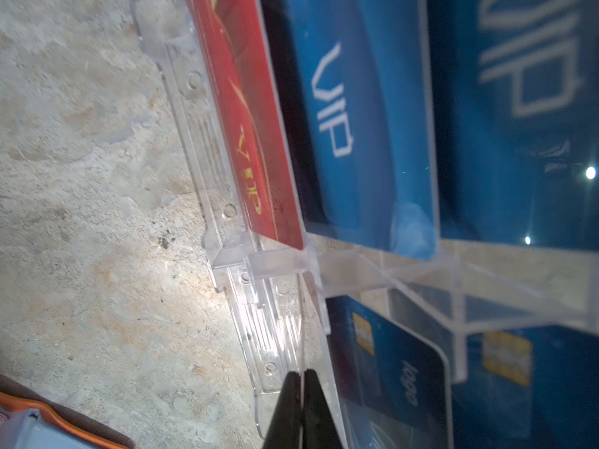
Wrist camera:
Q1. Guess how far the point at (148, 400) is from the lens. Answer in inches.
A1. 6.7in

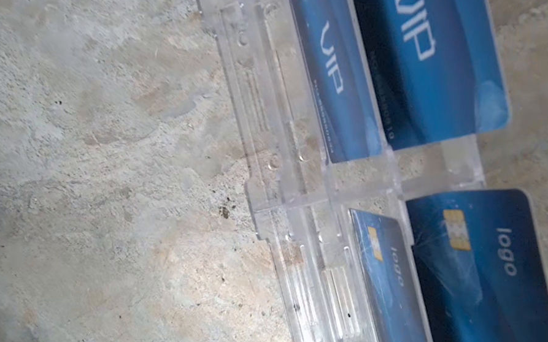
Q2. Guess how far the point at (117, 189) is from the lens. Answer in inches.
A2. 10.3in

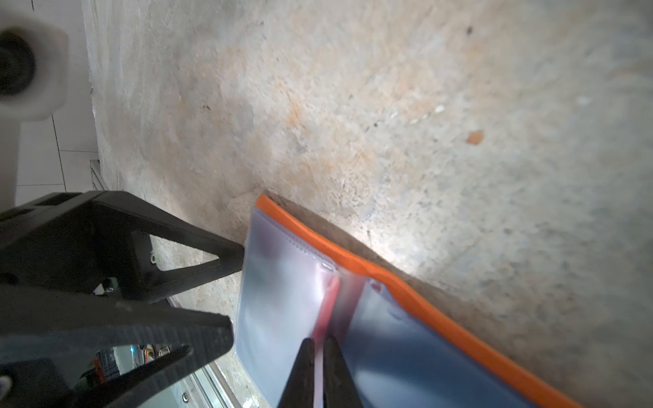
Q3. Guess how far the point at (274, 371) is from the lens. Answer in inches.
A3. 4.6in

